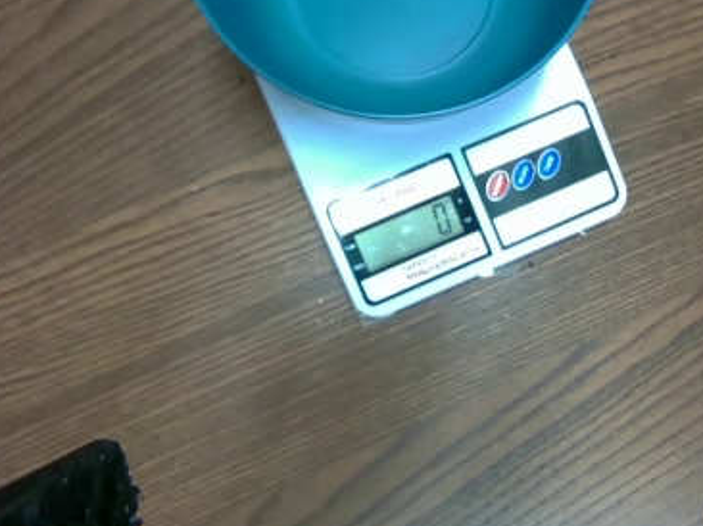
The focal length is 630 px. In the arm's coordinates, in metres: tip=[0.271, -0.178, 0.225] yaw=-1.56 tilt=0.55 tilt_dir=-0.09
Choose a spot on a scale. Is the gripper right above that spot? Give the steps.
Scale: pixel (446, 194)
Where the gripper would land: (406, 359)
Gap right in the image ≈ 0.018 m
Gap up in the image ≈ 0.084 m
Image right, in the arm's axes = (cos(yaw), sin(yaw)) = (cos(-1.56), sin(-1.56)) = (0.011, -1.000)
Image up, in the arm's axes = (-sin(yaw), cos(yaw)) = (1.000, 0.011)
Move = gap right × image right + gap up × image up = 0.018 × (0.011, -1.000) + 0.084 × (1.000, 0.011) = (0.084, -0.017) m
New position = tip + move = (0.271, -0.178) + (0.084, -0.017) = (0.355, -0.195) m
Distance to move = √(0.084² + (-0.017)²) = 0.086 m
Lined up (within 0.02 m)? 0.086 ≥ 0.02, so no
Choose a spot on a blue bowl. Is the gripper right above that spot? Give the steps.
Blue bowl: pixel (394, 12)
Where the gripper would land: (406, 359)
Gap right in the image ≈ -0.009 m
Gap up in the image ≈ 0.173 m
Image right, in the arm's axes = (cos(yaw), sin(yaw)) = (cos(-1.56), sin(-1.56)) = (0.011, -1.000)
Image up, in the arm's axes = (-sin(yaw), cos(yaw)) = (1.000, 0.011)
Move = gap right × image right + gap up × image up = -0.009 × (0.011, -1.000) + 0.173 × (1.000, 0.011) = (0.173, 0.011) m
New position = tip + move = (0.271, -0.178) + (0.173, 0.011) = (0.444, -0.167) m
Distance to move = √(0.173² + 0.011²) = 0.173 m
Lined up (within 0.02 m)? 0.173 ≥ 0.02, so no
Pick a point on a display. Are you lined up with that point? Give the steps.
Display: pixel (412, 233)
Where the gripper would land: (406, 359)
Gap right in the image ≈ 0.002 m
Gap up in the image ≈ 0.064 m
Image right, in the arm's axes = (cos(yaw), sin(yaw)) = (cos(-1.56), sin(-1.56)) = (0.011, -1.000)
Image up, in the arm's axes = (-sin(yaw), cos(yaw)) = (1.000, 0.011)
Move = gap right × image right + gap up × image up = 0.002 × (0.011, -1.000) + 0.064 × (1.000, 0.011) = (0.064, -0.001) m
New position = tip + move = (0.271, -0.178) + (0.064, -0.001) = (0.335, -0.179) m
Distance to move = √(0.064² + (-0.001)²) = 0.064 m
Lined up (within 0.02 m)? 0.064 ≥ 0.02, so no
